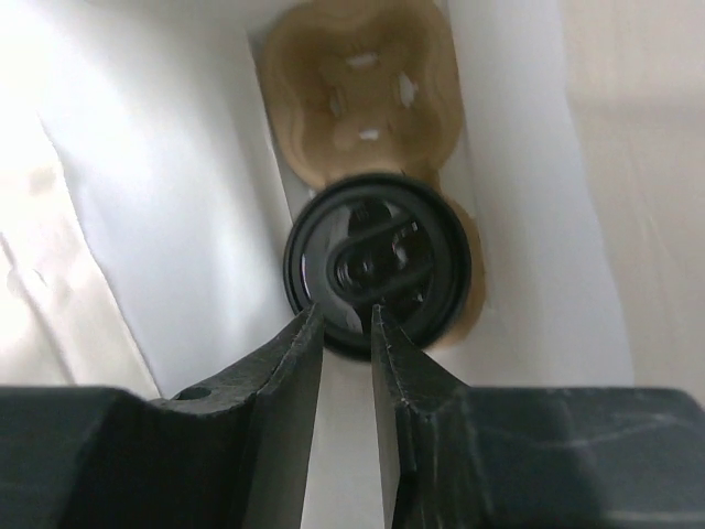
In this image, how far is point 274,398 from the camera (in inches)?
3.18

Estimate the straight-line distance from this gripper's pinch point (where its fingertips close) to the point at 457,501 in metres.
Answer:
0.110

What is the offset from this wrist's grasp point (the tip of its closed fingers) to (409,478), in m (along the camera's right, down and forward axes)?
(0.012, 0.011, -0.091)

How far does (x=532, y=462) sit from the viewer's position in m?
0.030

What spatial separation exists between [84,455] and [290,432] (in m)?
0.070

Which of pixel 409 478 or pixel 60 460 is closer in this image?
pixel 60 460

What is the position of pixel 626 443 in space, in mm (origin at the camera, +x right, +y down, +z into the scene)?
(19, 13, 31)

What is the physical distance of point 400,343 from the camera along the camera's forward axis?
106mm

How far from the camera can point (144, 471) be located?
4.1cm

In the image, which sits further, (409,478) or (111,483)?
(409,478)

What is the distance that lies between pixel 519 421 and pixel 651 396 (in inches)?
0.44

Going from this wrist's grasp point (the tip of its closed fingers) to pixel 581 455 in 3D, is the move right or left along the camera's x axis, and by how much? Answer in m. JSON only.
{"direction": "right", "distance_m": 0.021}

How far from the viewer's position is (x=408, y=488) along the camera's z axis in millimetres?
61

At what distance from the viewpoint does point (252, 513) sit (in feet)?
0.237

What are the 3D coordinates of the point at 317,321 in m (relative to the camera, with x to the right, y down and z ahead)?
(-0.014, 0.019, 0.138)

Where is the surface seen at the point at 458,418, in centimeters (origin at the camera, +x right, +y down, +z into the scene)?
(0.8, 1.3, 3.7)

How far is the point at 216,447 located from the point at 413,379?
42 mm

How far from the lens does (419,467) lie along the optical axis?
0.177 ft

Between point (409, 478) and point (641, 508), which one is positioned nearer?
point (641, 508)

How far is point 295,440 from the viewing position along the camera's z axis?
0.106 m

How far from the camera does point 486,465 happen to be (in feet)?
0.103
